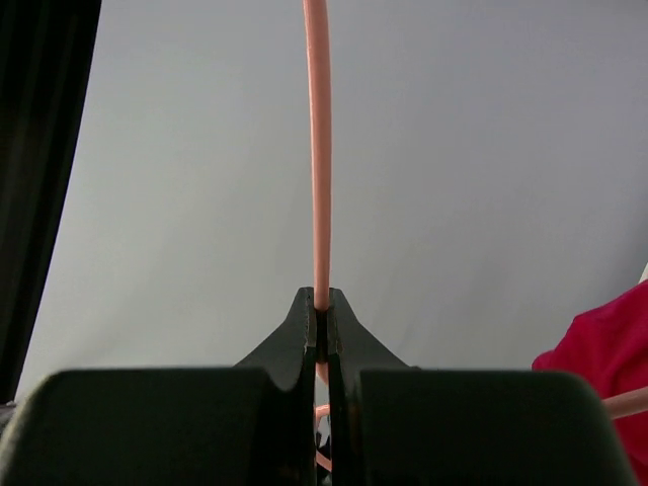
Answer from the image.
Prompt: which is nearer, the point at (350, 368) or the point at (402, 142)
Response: The point at (350, 368)

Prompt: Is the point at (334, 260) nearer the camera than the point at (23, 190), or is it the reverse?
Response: The point at (334, 260)

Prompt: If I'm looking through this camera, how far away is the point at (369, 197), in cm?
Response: 62.8 cm

